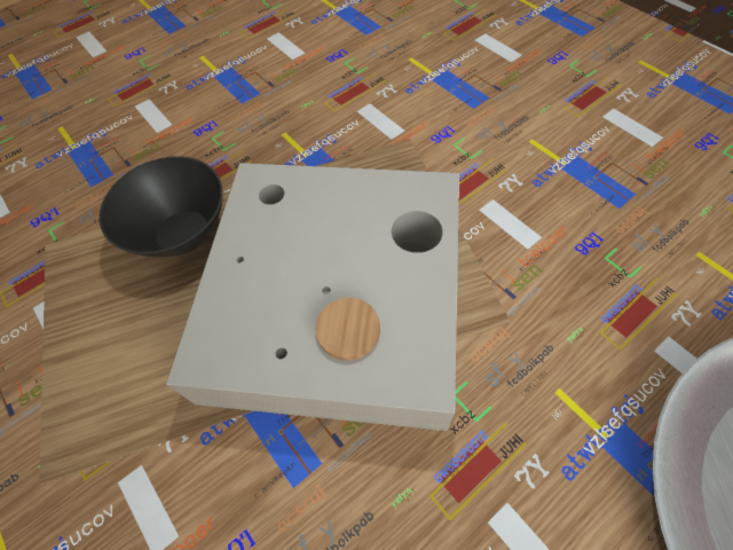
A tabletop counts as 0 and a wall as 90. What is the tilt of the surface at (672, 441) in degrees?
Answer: 24 degrees.
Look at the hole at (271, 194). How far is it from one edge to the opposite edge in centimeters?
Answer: 2 cm.
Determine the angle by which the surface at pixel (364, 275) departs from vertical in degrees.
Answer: 90 degrees.
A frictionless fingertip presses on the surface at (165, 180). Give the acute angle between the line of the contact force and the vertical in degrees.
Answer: 59 degrees.
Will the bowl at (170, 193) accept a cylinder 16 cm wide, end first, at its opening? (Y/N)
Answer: N.
